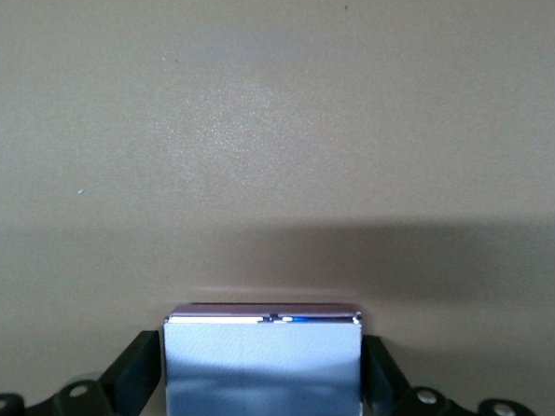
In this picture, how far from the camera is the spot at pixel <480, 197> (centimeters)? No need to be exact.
13
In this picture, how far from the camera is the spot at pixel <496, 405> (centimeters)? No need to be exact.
9
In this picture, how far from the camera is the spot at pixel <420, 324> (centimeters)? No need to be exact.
14
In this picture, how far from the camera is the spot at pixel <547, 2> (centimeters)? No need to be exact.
13
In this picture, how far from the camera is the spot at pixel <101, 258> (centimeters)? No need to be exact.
16
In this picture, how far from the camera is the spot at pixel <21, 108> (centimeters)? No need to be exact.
16
